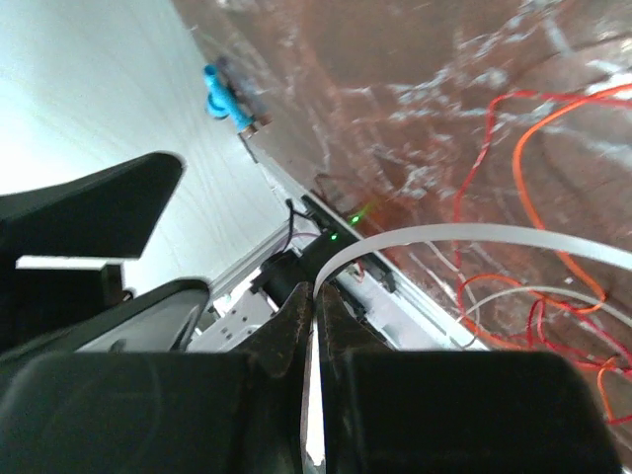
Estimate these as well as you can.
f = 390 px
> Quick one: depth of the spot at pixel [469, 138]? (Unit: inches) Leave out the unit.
7.7
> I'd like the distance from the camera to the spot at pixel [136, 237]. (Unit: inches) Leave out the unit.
7.1
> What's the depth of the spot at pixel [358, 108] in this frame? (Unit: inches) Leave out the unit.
10.7
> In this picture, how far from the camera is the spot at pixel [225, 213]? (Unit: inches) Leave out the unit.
31.8
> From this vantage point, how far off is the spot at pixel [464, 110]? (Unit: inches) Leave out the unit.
7.3
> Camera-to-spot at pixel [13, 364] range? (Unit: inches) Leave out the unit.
4.8
